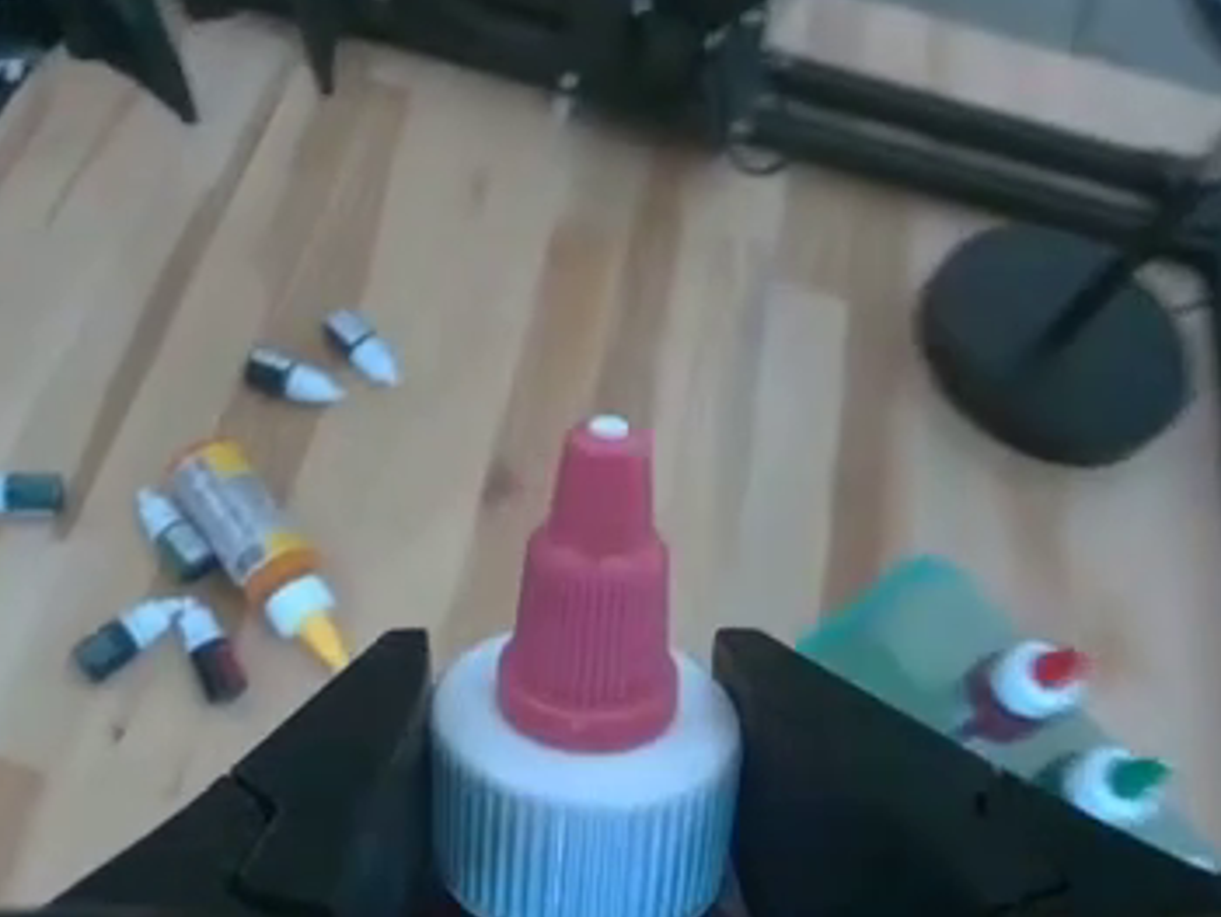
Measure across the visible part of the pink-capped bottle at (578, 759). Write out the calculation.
Physical span ≈ 2.4 cm
Edge pixels: (434, 752), (738, 767)
Span in the image = √((738 − 434)² + (767 − 752)²) = 304 px
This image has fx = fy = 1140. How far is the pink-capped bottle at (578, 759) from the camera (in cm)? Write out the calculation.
Distance from the camera = focal length × physical span ÷ span in the image = 1140 × 2.4 ÷ 304 = 9.0 cm
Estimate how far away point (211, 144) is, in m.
0.652
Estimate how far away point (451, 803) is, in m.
0.090
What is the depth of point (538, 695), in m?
0.090
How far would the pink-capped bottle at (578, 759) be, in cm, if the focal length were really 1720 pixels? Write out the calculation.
Distance from the camera = focal length × physical span ÷ span in the image = 1720 × 2.4 ÷ 304 = 13.6 cm
